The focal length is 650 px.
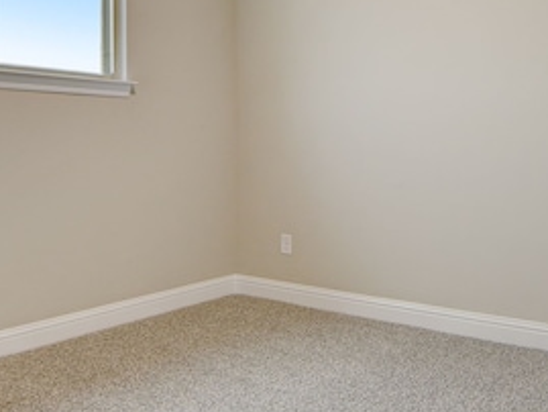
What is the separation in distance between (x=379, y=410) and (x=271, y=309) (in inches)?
59.3

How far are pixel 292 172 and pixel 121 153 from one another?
993 mm

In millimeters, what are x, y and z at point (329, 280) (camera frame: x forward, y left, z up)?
(3738, -323, -416)

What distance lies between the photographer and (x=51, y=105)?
315 cm

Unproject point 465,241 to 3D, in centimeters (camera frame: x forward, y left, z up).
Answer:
(319, -96, -17)

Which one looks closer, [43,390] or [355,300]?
[43,390]

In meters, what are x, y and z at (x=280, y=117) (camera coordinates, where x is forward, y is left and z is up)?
(3.87, -0.04, 0.54)

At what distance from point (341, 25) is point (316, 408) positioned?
2.10m

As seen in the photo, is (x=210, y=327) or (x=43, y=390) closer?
(x=43, y=390)

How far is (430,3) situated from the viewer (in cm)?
318

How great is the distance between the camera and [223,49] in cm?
397

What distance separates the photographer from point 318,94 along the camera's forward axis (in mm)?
3673

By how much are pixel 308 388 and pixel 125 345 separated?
100 cm

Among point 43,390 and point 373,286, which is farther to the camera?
point 373,286

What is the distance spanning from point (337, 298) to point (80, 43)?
1946 millimetres

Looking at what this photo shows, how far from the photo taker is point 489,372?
106 inches

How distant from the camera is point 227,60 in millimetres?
4005

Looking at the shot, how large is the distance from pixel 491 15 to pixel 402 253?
130 centimetres

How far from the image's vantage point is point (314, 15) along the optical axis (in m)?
3.65

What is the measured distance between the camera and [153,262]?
3678 millimetres

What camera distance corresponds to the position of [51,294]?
3.22 m
